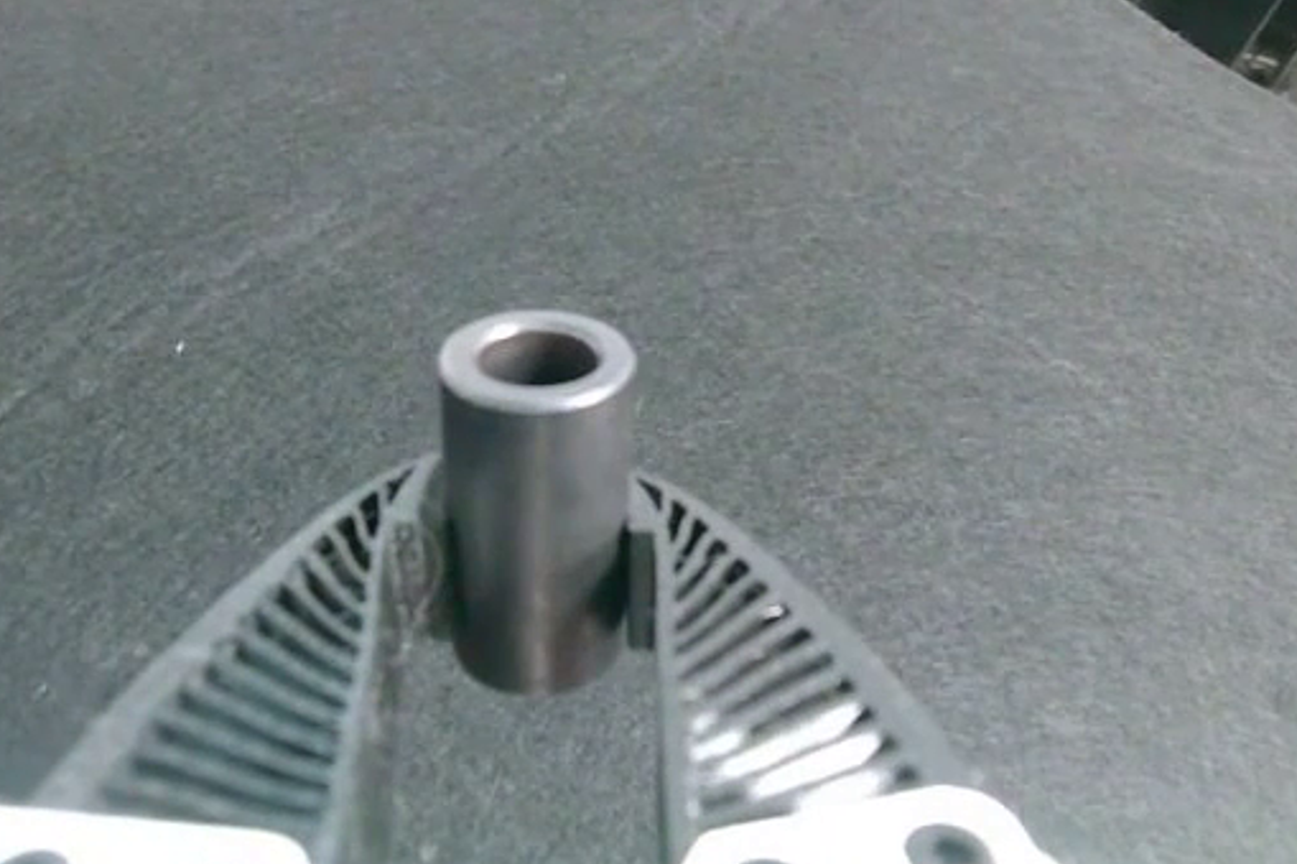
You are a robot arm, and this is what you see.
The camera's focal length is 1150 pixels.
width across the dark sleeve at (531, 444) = 1.9cm
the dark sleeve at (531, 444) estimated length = 4.1cm
